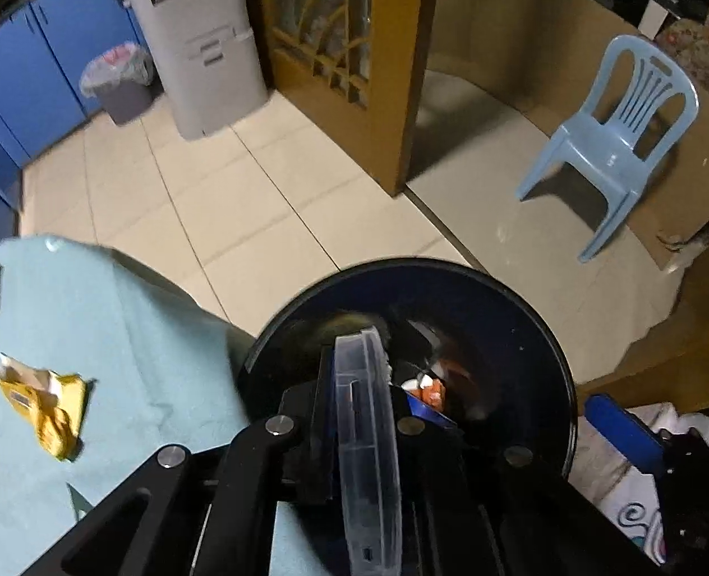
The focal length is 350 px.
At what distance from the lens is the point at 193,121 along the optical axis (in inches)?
39.49

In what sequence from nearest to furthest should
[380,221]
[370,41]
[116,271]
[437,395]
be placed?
[116,271]
[437,395]
[370,41]
[380,221]

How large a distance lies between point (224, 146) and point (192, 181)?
17.4cm

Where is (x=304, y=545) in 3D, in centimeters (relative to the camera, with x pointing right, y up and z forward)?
(-2.3, -12.9, 13.6)

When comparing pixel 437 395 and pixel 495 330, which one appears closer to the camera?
pixel 495 330

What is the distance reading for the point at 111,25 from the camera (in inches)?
33.28

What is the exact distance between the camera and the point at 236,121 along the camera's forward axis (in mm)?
1100

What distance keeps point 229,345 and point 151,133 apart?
132.8 centimetres

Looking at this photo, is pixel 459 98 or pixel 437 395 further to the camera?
pixel 459 98

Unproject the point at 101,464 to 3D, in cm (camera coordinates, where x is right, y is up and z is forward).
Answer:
(-14.4, -10.4, 13.9)

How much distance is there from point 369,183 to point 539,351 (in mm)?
844

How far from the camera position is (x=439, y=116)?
1067mm

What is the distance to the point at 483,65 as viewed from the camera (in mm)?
1156

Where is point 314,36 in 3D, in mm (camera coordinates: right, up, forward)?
(-105, 691, 759)

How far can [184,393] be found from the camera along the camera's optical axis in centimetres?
16.2

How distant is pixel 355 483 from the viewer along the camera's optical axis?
0.07m

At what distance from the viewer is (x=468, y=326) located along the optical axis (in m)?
0.26

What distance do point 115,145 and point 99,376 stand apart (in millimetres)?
1388

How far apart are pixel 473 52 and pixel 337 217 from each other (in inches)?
39.15

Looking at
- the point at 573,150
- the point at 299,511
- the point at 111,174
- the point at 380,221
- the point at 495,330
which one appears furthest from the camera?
the point at 111,174

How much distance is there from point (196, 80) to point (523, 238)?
1.11m

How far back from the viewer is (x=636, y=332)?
757 mm

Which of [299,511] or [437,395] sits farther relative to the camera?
[437,395]
